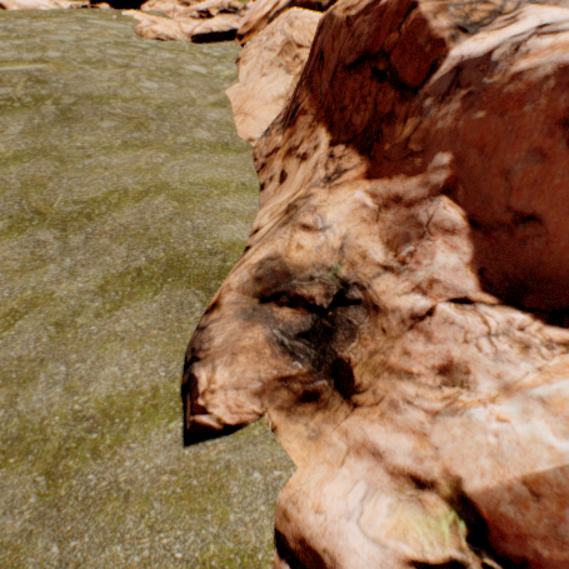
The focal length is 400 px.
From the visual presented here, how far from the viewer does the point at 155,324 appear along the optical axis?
9.10 m

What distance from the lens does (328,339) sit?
757cm

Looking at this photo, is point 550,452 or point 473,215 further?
point 473,215

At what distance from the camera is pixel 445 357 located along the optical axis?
611 cm

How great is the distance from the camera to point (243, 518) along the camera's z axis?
660 cm

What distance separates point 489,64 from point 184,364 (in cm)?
785

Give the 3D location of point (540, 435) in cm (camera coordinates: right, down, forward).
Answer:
(303, 175, 477)

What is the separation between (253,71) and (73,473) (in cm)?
1549

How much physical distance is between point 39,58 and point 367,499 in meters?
19.7

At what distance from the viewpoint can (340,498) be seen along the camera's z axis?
5.89 meters

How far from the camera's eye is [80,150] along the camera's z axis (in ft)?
42.9

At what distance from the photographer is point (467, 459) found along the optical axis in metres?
5.32

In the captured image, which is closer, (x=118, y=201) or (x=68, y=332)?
(x=68, y=332)

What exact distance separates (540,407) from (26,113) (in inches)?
676

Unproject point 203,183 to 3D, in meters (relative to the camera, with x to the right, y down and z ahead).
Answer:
(-2.39, -3.07, 11.79)

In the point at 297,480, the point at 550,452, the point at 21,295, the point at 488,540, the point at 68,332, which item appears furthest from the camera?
the point at 21,295

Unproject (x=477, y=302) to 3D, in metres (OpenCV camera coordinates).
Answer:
(2.98, 0.24, 6.07)

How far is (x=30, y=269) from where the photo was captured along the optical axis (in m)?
10.2

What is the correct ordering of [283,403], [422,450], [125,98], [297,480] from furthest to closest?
[125,98]
[283,403]
[297,480]
[422,450]

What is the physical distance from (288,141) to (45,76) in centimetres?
1096

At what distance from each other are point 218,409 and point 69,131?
1156 centimetres

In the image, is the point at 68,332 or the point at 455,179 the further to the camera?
the point at 68,332

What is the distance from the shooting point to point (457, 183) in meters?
6.51
